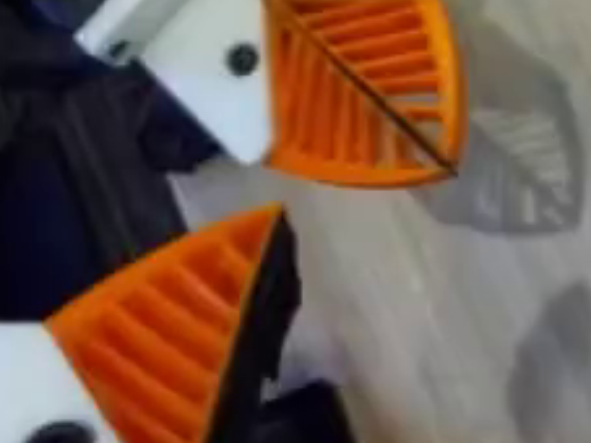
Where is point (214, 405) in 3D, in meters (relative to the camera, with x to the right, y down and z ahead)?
(-0.011, 0.025, 0.137)

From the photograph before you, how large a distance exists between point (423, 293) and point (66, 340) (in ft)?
1.06

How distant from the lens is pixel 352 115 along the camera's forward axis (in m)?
0.30

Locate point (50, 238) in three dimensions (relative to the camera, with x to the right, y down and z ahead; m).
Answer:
(-0.345, 0.024, 1.496)

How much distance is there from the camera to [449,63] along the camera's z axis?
0.934 ft

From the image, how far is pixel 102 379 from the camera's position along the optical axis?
14.1 cm

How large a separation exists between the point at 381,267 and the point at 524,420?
0.10 m

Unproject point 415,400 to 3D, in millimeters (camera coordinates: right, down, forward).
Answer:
(57, 85, 455)

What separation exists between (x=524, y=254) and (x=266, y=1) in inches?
7.64

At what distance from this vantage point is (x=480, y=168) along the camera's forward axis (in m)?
0.45

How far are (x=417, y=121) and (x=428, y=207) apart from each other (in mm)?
172

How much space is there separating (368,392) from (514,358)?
0.246 feet

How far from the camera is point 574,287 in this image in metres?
0.42

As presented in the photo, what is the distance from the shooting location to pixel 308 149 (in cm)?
29.9

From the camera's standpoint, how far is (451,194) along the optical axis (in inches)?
17.85

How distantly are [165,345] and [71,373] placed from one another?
0.57 inches

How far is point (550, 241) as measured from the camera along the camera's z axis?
0.43 meters

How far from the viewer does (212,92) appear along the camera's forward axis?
1.008 feet
